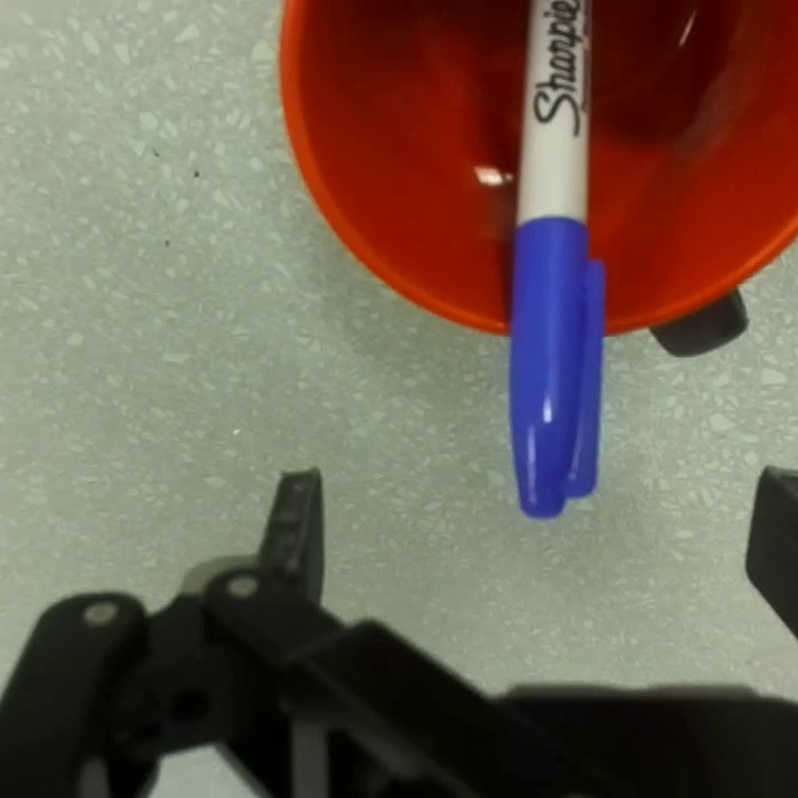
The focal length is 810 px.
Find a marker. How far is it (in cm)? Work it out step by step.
Location: (556, 292)
Edge pixels: (515, 257), (589, 259)
Apparent span = √((589 − 515)² + (259 − 257)²) = 74 px
Actual span ≈ 1.3 cm
Depth = focal length × actual span ÷ apparent span = 810 × 1.3 ÷ 74 = 14.2 cm
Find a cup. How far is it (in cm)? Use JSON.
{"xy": [734, 81], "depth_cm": 16.2}
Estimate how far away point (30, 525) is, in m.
0.348
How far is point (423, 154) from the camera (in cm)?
17.4
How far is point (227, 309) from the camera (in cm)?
26.2
